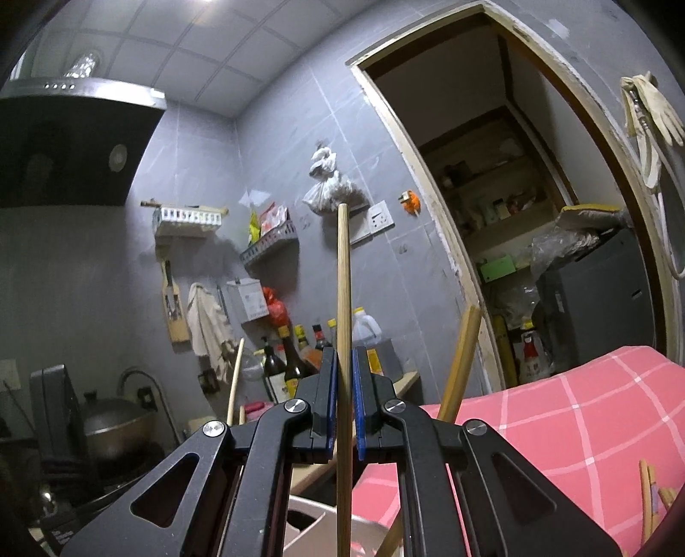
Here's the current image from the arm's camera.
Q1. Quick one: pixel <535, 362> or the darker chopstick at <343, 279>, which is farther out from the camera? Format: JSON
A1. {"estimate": "pixel <535, 362>"}

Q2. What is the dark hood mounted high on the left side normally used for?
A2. It draws smoke, steam and cooking smells away from the stove.

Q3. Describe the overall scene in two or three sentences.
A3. A dark two-fingered gripper holds a thin wooden stick upright in a kitchen with grey tiled walls. Bottles, wall-mounted baskets, hanging utensils and a metal pot fill the left and middle, with a dark range hood above. On the right, a pink checked cloth covers a surface in front of a doorway that opens onto shelves.

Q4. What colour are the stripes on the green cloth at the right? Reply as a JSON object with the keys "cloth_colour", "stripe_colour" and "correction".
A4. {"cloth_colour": "pink", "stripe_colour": "white", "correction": "The cloth at the right is pink, not green."}

